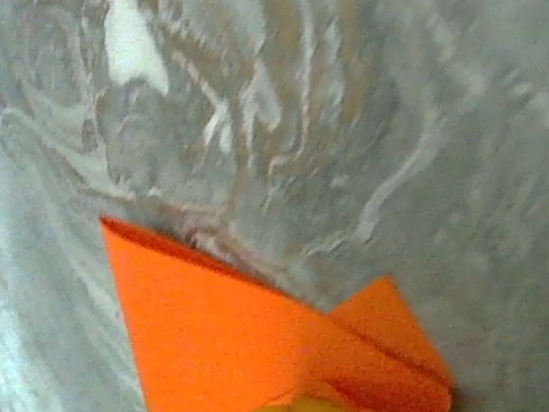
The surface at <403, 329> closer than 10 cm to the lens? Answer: Yes.
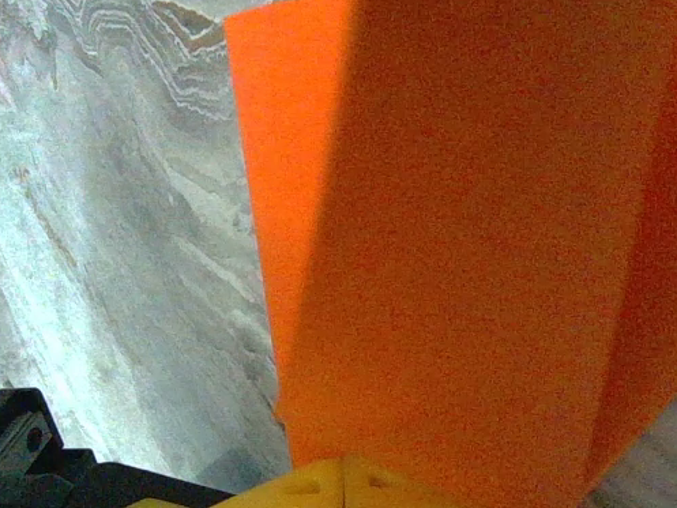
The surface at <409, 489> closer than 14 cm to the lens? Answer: Yes.
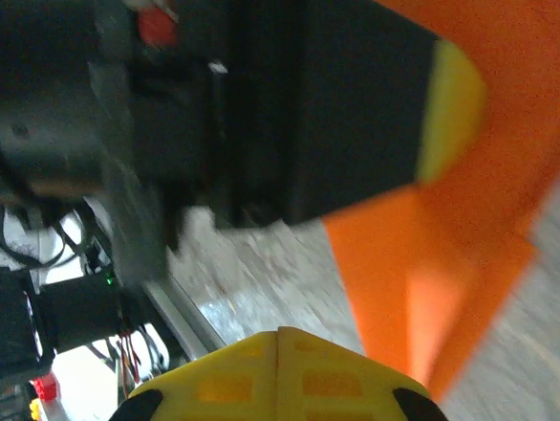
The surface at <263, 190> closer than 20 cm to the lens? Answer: Yes.
